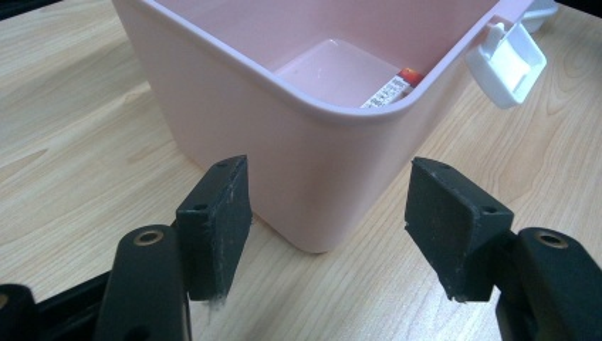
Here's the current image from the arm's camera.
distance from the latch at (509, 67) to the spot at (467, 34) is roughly 4.0cm
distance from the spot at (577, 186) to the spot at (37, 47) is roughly 48.4cm
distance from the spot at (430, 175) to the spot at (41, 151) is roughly 26.4cm
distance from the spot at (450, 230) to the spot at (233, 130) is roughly 9.1cm
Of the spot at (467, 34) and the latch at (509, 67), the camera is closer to the spot at (467, 34).
